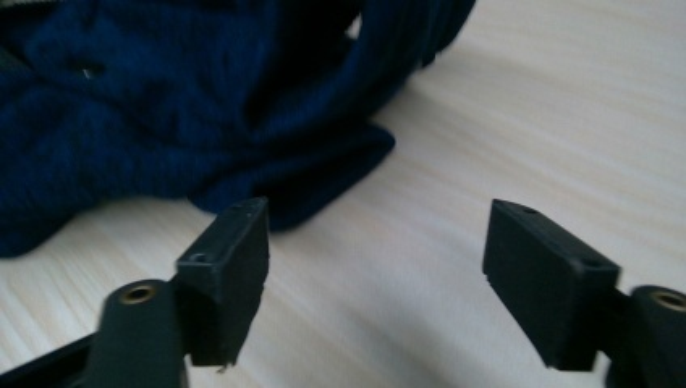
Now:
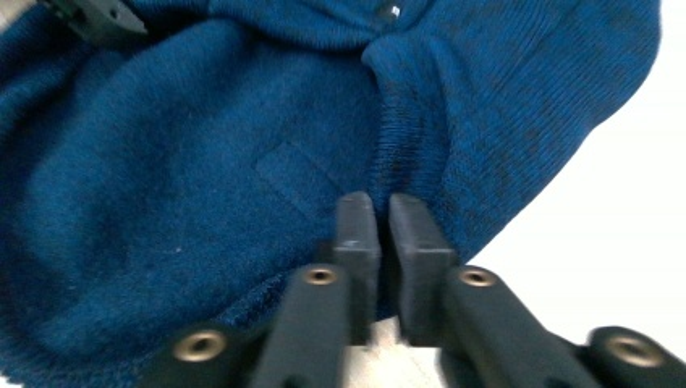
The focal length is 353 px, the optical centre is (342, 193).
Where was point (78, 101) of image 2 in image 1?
out of view
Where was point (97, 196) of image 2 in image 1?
out of view
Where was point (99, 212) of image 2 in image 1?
out of view
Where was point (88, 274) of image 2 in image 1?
out of view
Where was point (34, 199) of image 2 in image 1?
out of view
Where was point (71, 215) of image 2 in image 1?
out of view
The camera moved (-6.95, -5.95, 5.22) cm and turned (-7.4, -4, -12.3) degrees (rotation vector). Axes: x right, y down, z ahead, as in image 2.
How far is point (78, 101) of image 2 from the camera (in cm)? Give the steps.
Same point in image 1: out of view, so can't triangulate
Depth by eye ≈ 15.4 cm
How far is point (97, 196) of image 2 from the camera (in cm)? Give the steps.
Same point in image 1: out of view, so can't triangulate
Depth by eye ≈ 11.1 cm
